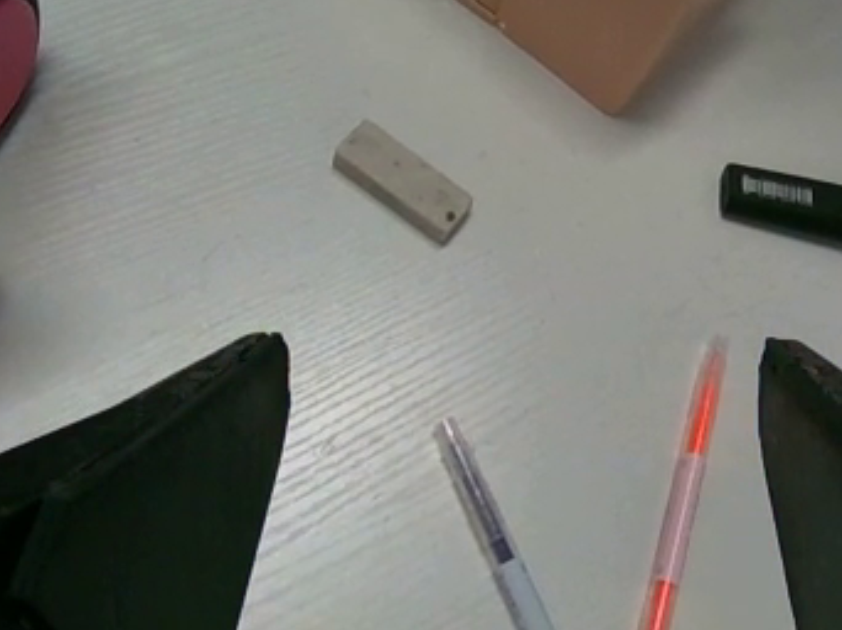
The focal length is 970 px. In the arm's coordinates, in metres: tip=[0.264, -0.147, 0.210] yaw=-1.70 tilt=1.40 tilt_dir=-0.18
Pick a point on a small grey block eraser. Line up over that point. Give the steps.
Small grey block eraser: pixel (370, 156)
Going straight down, the gripper lands at: (366, 583)
Offset right in the image ≈ -0.015 m
Offset up in the image ≈ 0.155 m
Image right, in the arm's axes = (cos(yaw), sin(yaw)) = (cos(-1.70), sin(-1.70)) = (-0.129, -0.992)
Image up, in the arm's axes = (-sin(yaw), cos(yaw)) = (0.992, -0.129)
Move = offset right × image right + offset up × image up = -0.015 × (-0.129, -0.992) + 0.155 × (0.992, -0.129) = (0.156, -0.005) m
Target = tip + move = (0.264, -0.147) + (0.156, -0.005) = (0.420, -0.152) m
Length of the move = √(0.156² + (-0.005)²) = 0.156 m
Already lined up (within 0.02 m)? 0.156 ≥ 0.02, so no
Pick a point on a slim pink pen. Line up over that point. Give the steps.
Slim pink pen: pixel (705, 399)
Going straight down, the gripper lands at: (366, 583)
Offset right in the image ≈ 0.123 m
Offset up in the image ≈ 0.075 m
Image right, in the arm's axes = (cos(yaw), sin(yaw)) = (cos(-1.70), sin(-1.70)) = (-0.129, -0.992)
Image up, in the arm's axes = (-sin(yaw), cos(yaw)) = (0.992, -0.129)
Move = offset right × image right + offset up × image up = 0.123 × (-0.129, -0.992) + 0.075 × (0.992, -0.129) = (0.059, -0.132) m
Target = tip + move = (0.264, -0.147) + (0.059, -0.132) = (0.323, -0.279) m
Length of the move = √(0.059² + (-0.132)²) = 0.145 m
Already lined up (within 0.02 m)? 0.145 ≥ 0.02, so no
